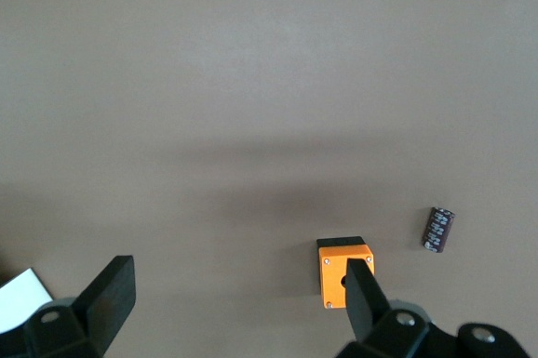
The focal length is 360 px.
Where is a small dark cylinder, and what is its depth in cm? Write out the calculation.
Location: (437, 230)
Endpoints: (429, 250), (444, 208)
Apparent span = sqrt((444 - 429)^2 + (250 - 208)^2) = 45 px
Real span ≈ 6.7 cm
Depth = focal length * real span / apparent span = 360 * 6.7 / 45 = 53.6 cm
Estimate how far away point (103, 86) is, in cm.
53.4
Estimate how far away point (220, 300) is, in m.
0.574
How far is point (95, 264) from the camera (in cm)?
57.0
